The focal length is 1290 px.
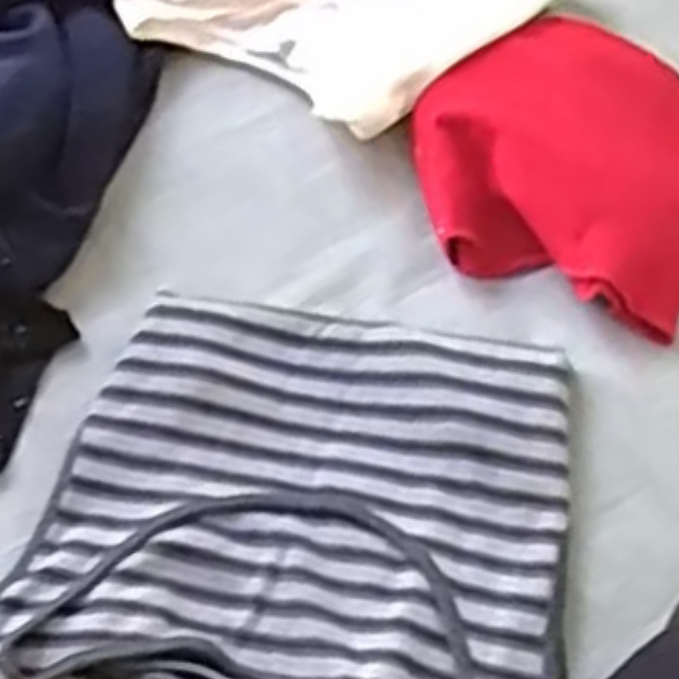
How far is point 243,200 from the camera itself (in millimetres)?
750

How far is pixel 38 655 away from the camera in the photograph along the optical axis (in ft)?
1.782

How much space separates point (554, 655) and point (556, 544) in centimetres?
5.6

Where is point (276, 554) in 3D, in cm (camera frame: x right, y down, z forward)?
(-2.9, 9.8, 58.3)

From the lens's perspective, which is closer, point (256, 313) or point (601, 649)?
point (601, 649)

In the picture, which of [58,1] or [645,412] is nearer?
[645,412]

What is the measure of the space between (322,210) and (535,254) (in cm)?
12.9

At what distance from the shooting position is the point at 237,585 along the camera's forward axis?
573 millimetres

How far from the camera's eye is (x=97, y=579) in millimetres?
572

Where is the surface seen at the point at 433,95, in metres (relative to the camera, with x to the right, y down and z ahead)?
(0.053, -0.138, 0.744)

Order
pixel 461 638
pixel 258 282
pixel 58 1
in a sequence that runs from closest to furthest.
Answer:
pixel 461 638 < pixel 258 282 < pixel 58 1

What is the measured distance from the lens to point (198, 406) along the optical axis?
2.104 ft

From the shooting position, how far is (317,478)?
61.5cm

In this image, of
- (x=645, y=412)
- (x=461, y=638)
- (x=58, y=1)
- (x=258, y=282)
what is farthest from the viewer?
(x=58, y=1)

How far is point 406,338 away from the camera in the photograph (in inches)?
25.81

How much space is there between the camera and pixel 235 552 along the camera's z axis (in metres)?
0.584

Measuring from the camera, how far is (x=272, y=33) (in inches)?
32.79

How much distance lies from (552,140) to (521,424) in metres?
0.172

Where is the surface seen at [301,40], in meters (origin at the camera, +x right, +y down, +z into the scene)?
(-0.023, -0.186, 0.822)

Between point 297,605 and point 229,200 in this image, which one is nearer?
point 297,605

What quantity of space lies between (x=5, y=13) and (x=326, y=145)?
0.207 m

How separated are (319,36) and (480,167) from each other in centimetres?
18.3

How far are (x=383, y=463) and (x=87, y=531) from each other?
0.142 meters
